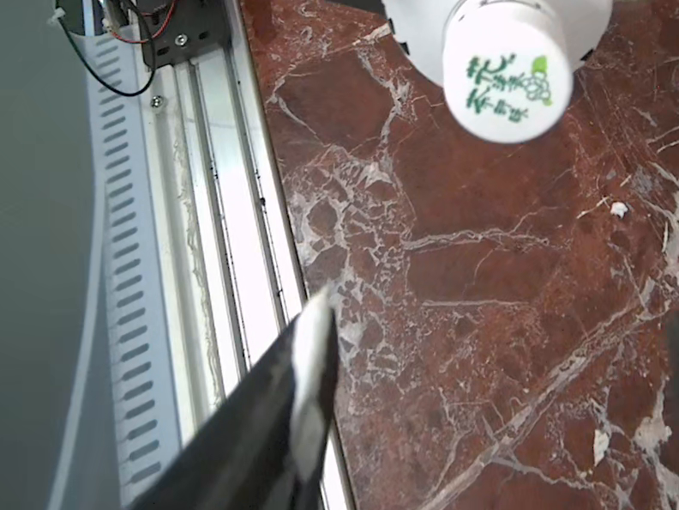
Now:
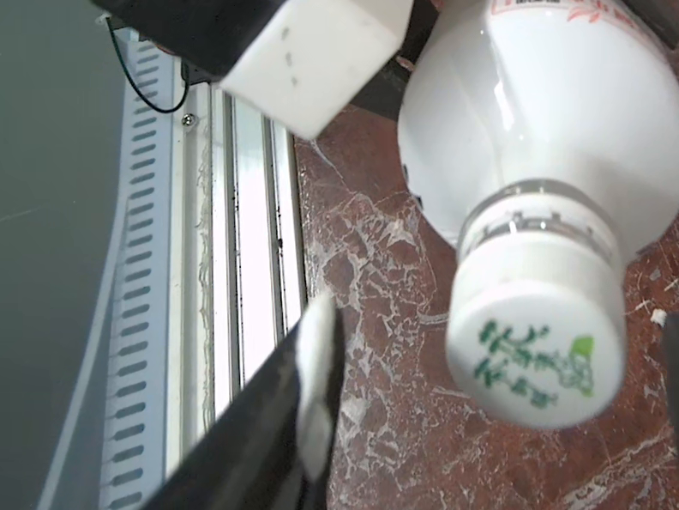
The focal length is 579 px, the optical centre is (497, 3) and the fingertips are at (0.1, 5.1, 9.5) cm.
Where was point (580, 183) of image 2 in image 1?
out of view
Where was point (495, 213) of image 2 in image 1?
[466, 6]
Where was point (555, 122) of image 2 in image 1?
out of view
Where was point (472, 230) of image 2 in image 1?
[450, 26]
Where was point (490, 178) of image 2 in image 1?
out of view
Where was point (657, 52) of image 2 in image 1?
out of view
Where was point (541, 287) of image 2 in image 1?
[506, 29]
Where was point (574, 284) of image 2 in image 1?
[529, 23]
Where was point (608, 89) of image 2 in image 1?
out of view
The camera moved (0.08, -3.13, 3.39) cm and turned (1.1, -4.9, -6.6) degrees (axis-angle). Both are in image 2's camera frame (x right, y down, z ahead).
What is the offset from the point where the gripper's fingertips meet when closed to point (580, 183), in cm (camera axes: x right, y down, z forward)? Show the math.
Match in image 1: out of view, so can't triangulate
Depth ~ 11.8 cm
Right of the camera ~ 1.7 cm
Down from the camera ~ 3.4 cm
From the fingertips = (right, down, depth) - fingertips = (1.7, 3.4, 11.8) - (0.1, 5.1, 9.5) = (1.6, -1.7, 2.3) cm
Between the fingers? no
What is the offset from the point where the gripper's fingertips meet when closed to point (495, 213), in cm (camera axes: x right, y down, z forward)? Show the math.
Match in image 1: (466, 6)
Lens distortion: small
Without the rotation = (466, 6) rotated by (-1.1, 4.9, 6.6) degrees = (515, 16)
Disparity in y = 16 - 213 = -197 px
Pixels from centre = 16 - 3 = 13 px
Depth = (focal length * move down - pixels from centre * move ahead) / disparity = (579 * (-3.13) - 13 * 3.39) / (-197) = (-1812.27 - 44.07) / (-197) = -1856.34 / (-197) = 9.4 cm
Right of the camera ~ 0.0 cm
Down from the camera ~ 3.2 cm
From the fingertips = (right, down, depth) - fingertips = (0.0, 3.2, 9.4) - (0.1, 5.1, 9.5) = (-0.1, -1.9, -0.1) cm
Between the fingers? maybe
